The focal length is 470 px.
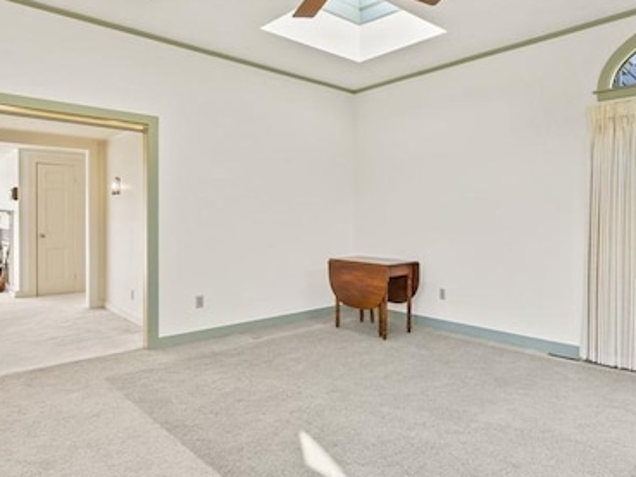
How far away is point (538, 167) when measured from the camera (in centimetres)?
378

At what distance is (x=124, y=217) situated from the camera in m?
5.96

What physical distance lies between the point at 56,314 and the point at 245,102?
352cm

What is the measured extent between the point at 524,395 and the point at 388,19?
343cm

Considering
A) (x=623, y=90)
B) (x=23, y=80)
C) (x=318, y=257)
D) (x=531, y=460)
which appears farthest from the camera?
(x=318, y=257)

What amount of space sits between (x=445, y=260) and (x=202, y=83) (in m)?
2.83

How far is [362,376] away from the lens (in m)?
3.44

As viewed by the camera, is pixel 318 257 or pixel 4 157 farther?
pixel 4 157

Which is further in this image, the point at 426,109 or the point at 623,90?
the point at 426,109

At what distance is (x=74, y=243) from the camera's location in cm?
796

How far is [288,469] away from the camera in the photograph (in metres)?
2.24

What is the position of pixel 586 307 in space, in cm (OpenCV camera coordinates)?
(211, 54, 339)

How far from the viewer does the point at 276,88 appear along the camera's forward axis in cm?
504

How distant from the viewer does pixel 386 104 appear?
17.2ft

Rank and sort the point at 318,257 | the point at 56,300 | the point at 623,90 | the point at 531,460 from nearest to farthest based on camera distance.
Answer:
the point at 531,460 → the point at 623,90 → the point at 318,257 → the point at 56,300

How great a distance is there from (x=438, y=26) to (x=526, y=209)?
1707 millimetres

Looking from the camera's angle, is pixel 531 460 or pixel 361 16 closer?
pixel 531 460

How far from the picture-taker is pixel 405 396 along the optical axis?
118 inches

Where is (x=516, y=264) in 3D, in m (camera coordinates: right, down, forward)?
(1.78, 0.23, 3.97)

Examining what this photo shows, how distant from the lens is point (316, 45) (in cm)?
439

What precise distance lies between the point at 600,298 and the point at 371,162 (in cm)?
297

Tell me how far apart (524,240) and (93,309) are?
5274 mm

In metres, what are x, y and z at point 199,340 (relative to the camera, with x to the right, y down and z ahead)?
(-1.03, 0.92, 4.61)
